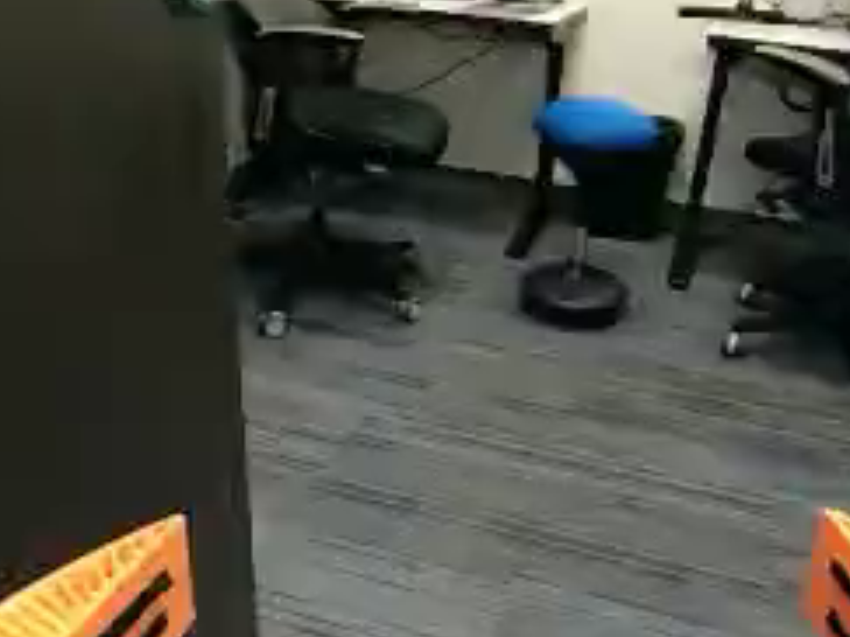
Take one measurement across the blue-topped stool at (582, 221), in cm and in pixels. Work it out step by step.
Actual span ≈ 61.9 cm
Opposite edges: (566, 323), (603, 98)
Span in pixels = √((603 - 566)² + (323 - 98)²) = 228 px
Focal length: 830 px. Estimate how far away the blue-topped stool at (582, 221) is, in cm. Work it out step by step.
Distance = focal length · actual span / span in pixels = 830 · 61.9 / 228 = 225.3 cm
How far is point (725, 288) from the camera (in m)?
2.755
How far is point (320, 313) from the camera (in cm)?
237.1
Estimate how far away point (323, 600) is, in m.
1.424
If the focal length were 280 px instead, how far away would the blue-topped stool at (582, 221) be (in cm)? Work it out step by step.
Distance = focal length · actual span / span in pixels = 280 · 61.9 / 228 = 76.0 cm
